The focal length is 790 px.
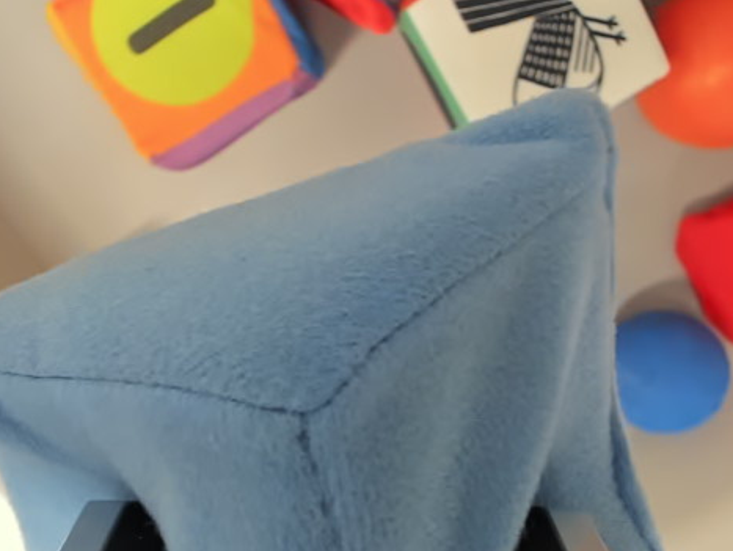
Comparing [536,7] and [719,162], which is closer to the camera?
[536,7]

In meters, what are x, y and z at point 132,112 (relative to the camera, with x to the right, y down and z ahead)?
(-0.096, -0.067, 0.327)

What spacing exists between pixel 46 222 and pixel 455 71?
0.23 meters

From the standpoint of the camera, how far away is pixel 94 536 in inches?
3.61

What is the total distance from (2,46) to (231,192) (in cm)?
13.0

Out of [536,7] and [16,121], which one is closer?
[536,7]

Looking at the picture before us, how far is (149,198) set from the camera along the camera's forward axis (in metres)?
0.41

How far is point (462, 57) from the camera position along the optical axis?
1.053 ft

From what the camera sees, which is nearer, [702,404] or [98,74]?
[98,74]

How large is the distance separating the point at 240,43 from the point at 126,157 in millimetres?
116

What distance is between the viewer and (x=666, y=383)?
15.09 inches

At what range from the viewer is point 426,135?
1.324 feet

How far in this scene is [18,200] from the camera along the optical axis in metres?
0.41

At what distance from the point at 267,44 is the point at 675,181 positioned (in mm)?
220

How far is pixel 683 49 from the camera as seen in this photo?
0.34 metres

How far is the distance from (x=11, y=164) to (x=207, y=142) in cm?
13.2

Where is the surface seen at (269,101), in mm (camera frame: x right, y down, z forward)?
(-40, -71, 328)

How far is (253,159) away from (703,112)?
0.21 metres

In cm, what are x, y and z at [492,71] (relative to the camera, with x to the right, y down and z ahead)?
(5.0, -8.1, 32.2)

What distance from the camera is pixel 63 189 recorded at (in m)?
0.41

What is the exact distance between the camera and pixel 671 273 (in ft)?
1.39
